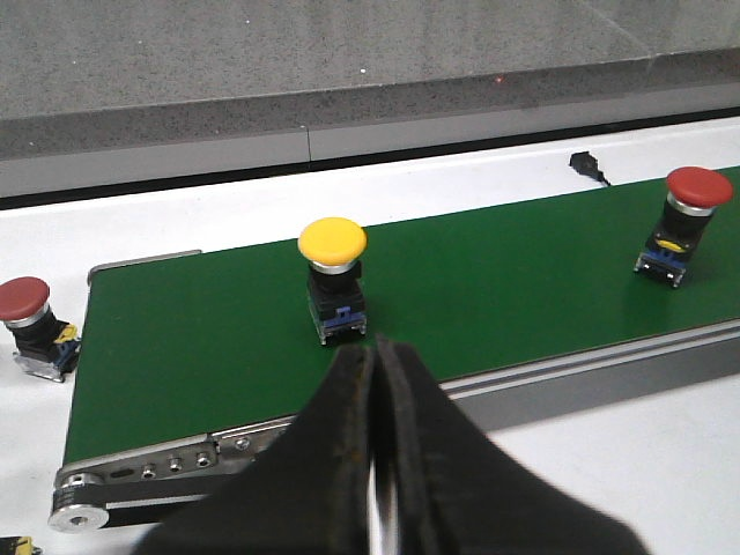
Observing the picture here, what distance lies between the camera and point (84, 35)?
633 millimetres

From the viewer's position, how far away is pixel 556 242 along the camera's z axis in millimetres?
424

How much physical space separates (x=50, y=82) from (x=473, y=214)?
0.423m

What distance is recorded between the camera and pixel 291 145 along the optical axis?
1.933ft

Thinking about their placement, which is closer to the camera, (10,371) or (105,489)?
(105,489)

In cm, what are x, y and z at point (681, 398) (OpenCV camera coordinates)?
(21.9, 10.3, 40.4)

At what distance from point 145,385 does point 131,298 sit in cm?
7.5

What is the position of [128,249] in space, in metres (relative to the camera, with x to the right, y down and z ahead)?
(-0.221, -0.002, 0.520)

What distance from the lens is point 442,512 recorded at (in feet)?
0.201

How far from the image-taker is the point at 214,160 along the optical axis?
58.2cm

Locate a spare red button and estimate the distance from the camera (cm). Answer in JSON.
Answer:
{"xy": [28, 318], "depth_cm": 37.6}

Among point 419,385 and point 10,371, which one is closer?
point 419,385

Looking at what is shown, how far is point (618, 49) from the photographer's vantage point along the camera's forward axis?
24.09 inches

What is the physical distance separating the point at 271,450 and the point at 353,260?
0.240 m

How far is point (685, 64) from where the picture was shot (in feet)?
2.032

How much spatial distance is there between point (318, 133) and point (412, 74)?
0.365 ft

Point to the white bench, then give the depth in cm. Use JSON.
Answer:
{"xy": [208, 220], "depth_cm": 55.0}

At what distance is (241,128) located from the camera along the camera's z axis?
55.8 centimetres

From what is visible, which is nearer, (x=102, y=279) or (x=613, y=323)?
(x=613, y=323)
